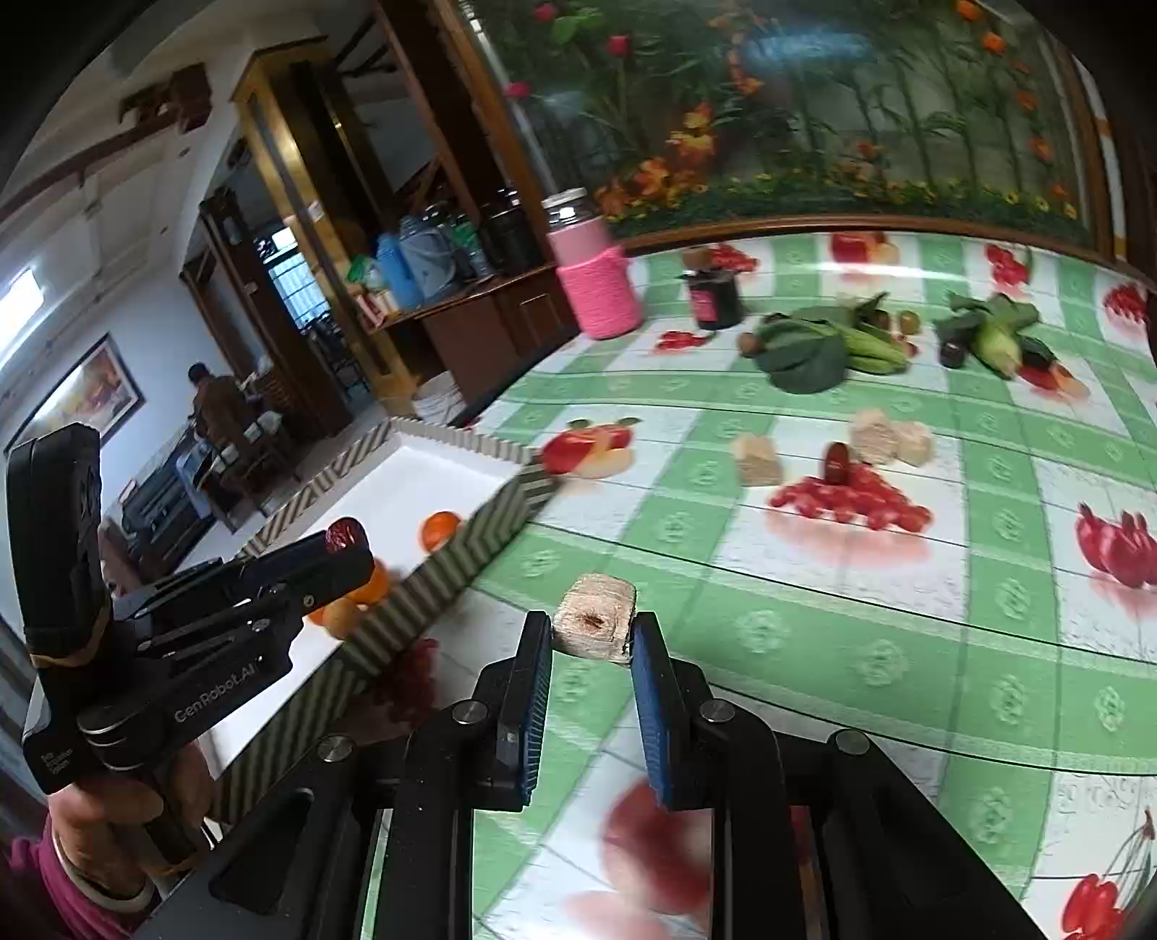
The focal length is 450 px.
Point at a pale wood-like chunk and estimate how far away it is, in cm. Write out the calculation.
Location: (596, 612)
Endpoints: (588, 658), (602, 574)
Size in pixels = sqrt((602 - 588)**2 + (658 - 574)**2) = 85 px
True size ~ 2.3 cm
Distance = focal length * true size / size in pixels = 450 * 2.3 / 85 = 12.2 cm
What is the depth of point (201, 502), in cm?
262.6
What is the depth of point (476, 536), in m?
0.27
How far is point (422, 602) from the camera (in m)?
0.24
